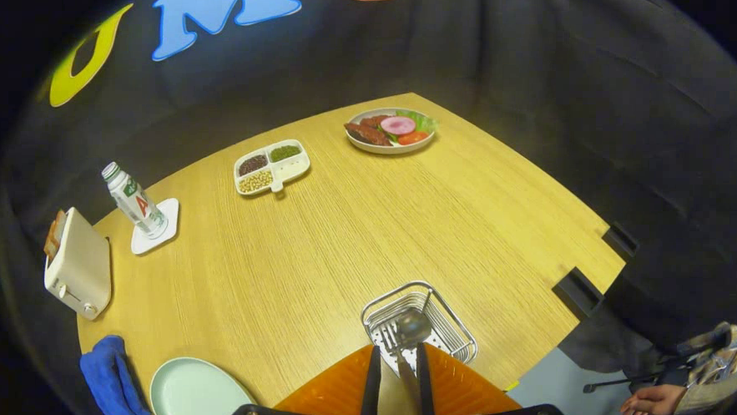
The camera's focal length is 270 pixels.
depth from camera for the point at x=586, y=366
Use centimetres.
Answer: Roughly 60.5 centimetres.
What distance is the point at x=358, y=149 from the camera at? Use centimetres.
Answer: It's 58.9 centimetres away.
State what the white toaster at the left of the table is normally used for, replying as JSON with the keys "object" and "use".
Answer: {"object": "toaster", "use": "toasting slices of bread"}
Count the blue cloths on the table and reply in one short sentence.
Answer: There is one blue cloth on the table.
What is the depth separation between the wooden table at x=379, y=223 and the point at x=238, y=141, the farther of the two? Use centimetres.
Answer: Estimated 25.7 centimetres.
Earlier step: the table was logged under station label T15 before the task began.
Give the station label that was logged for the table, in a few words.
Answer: Station label T15
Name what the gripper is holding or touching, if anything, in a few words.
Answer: Metal cutlery
